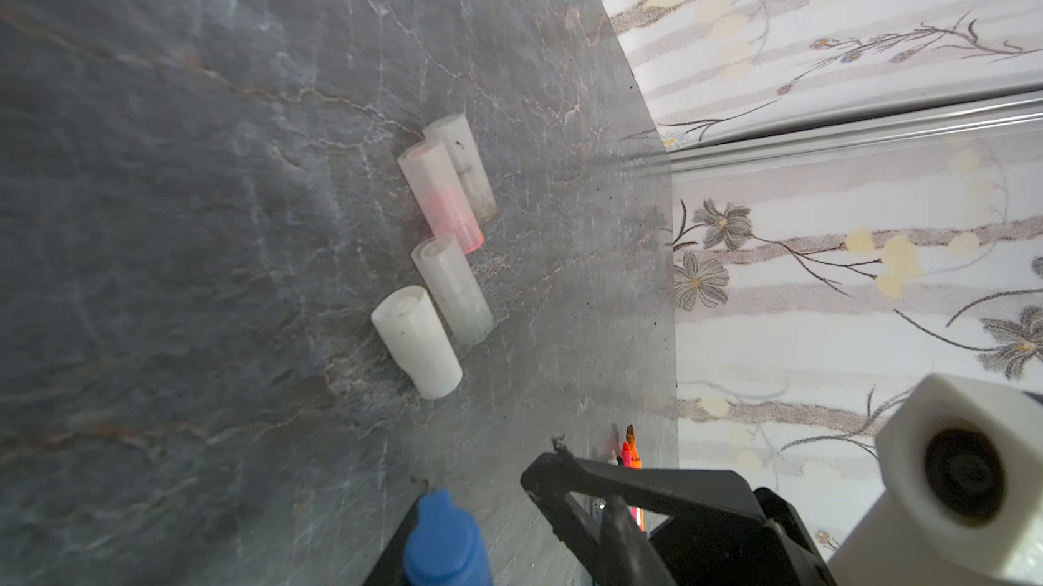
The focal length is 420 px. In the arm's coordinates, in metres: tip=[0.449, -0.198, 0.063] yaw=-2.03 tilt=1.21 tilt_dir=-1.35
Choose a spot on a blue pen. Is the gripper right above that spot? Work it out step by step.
Blue pen: at (447, 553)
Where the gripper would land: (368, 482)
Gap right in the picture ≈ -0.028 m (measured in the arm's xy plane; from this camera angle, the point appears right of the landing spot)
Gap up in the picture ≈ 0.002 m
Picture right, in the arm's axes = (cos(yaw), sin(yaw)) = (cos(-2.03), sin(-2.03)) = (-0.443, -0.896)
Picture up, in the arm's axes = (-sin(yaw), cos(yaw)) = (0.896, -0.443)
Move = gap right × picture right + gap up × picture up = -0.028 × (-0.443, -0.896) + 0.002 × (0.896, -0.443) = (0.014, 0.024) m
Goal = tip + move = (0.449, -0.198) + (0.014, 0.024) = (0.463, -0.174) m
Distance to move = √(0.014² + 0.024²) = 0.028 m
Lined up (within 0.02 m)? 0.028 ≥ 0.02, so no
